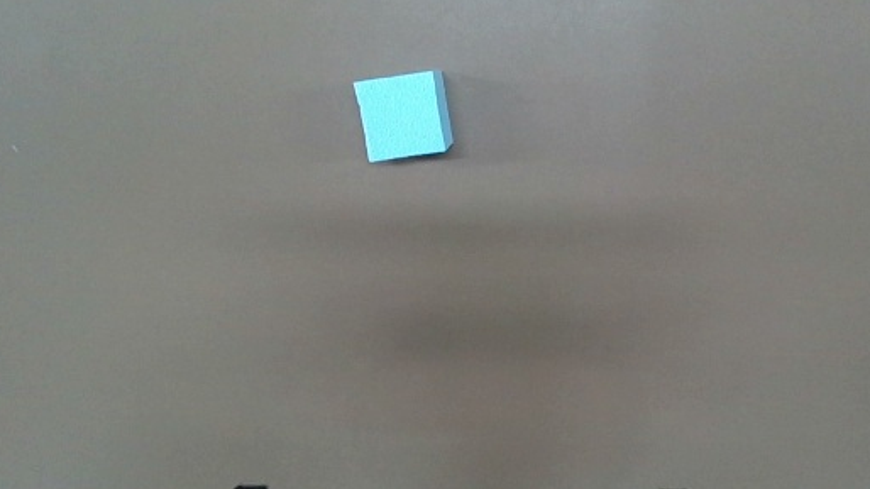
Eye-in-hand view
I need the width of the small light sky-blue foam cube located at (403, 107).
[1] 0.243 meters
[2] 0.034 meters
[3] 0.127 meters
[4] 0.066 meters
4
